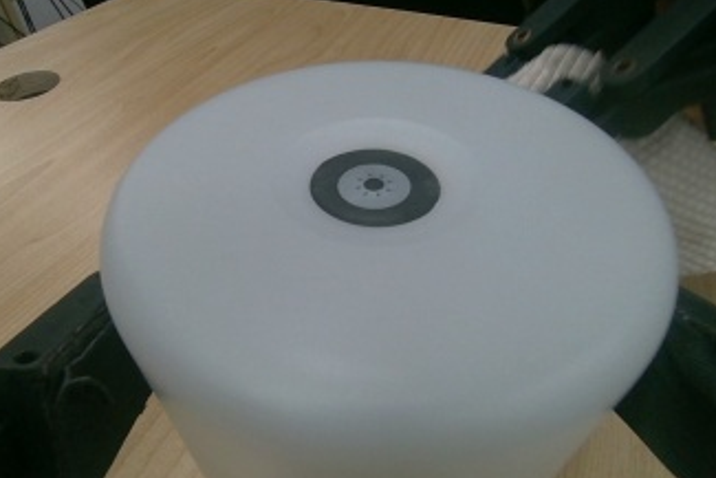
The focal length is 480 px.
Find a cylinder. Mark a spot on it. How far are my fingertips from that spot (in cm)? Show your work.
Where the fingertips would meet: pixel (356, 285), depth ≈ 11.4 cm
Cylinder: pixel (388, 287), depth ≈ 5.4 cm
Ahead = object depth - fingertip depth = 5.4 - 11.4 = -6.0 cm
Right of the fingertips ≈ -0.1 cm
Down from the fingertips ≈ -0.4 cm
Straight-line distance = √(ahead² + right² + down²) = √((-6.0)² + (-0.1)² + (-0.4)²) = 6.0 cm
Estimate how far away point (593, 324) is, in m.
0.051
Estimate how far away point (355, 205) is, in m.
0.063
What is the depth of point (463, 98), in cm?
8.0
